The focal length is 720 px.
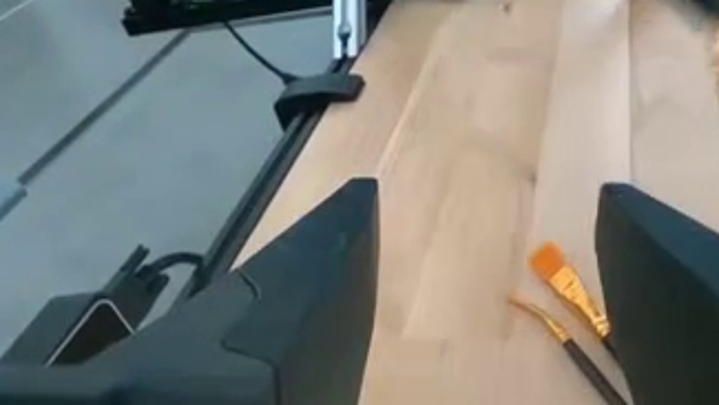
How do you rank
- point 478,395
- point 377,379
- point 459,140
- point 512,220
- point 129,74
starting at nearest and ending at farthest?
1. point 478,395
2. point 377,379
3. point 512,220
4. point 459,140
5. point 129,74

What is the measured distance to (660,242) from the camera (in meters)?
0.081

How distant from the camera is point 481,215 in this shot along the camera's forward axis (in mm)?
347

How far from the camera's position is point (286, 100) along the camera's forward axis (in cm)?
49.4

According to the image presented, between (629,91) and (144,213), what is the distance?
1.762 metres

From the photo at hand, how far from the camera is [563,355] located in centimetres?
26.9

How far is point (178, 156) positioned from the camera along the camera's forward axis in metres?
2.201

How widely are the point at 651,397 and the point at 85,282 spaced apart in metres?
1.862

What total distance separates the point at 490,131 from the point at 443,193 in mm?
58

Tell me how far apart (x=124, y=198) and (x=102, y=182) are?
15.9 centimetres

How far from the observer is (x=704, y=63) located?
1.293 feet

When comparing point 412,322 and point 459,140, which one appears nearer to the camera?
point 412,322

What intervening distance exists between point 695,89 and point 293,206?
231mm

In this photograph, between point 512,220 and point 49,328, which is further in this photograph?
point 512,220

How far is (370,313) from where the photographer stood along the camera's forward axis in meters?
0.100

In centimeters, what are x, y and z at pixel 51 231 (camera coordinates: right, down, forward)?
(-83.1, 7.3, 206.6)

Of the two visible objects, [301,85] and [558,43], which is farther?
[301,85]

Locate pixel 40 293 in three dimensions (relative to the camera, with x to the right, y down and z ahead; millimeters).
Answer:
(-759, 213, 1836)

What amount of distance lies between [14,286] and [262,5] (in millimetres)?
1493

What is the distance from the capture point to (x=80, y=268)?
6.147 ft

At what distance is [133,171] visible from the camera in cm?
220.5

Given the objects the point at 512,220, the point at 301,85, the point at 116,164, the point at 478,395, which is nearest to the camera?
the point at 478,395

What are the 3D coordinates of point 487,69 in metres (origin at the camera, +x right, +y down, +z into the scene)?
(0.085, -0.087, 0.462)
